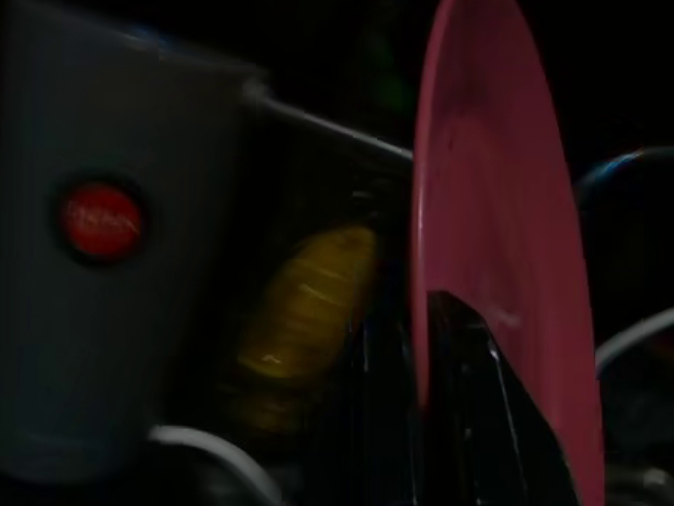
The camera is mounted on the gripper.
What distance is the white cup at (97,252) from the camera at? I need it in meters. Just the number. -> 0.276
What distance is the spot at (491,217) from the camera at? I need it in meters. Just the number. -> 0.202
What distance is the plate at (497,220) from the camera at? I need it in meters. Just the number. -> 0.206
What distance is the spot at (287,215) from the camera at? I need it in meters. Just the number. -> 0.401
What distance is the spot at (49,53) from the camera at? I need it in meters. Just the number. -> 0.248
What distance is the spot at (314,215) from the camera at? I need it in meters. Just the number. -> 0.394
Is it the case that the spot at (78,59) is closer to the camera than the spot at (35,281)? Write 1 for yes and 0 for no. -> 1
